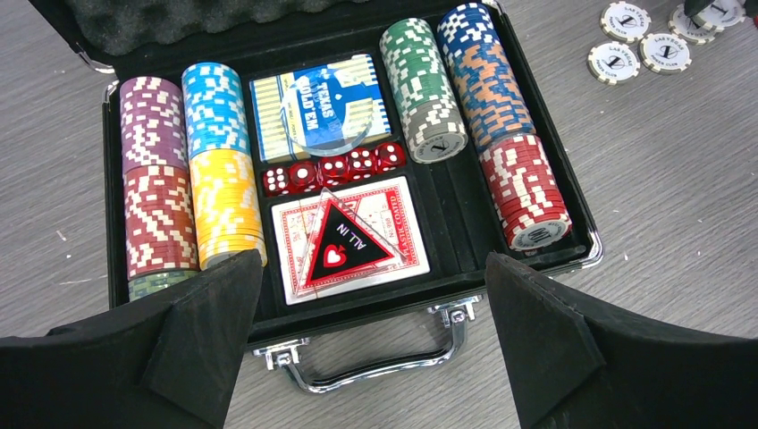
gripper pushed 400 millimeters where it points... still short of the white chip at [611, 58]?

no

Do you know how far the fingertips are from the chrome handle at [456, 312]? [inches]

roughly 3.8 inches

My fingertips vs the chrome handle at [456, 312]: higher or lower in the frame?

higher

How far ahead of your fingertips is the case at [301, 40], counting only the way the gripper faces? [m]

roughly 0.186 meters

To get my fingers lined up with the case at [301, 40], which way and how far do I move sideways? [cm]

5.0 centimeters left

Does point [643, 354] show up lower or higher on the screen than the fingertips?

lower

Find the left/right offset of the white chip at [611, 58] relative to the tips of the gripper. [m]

0.189 meters right

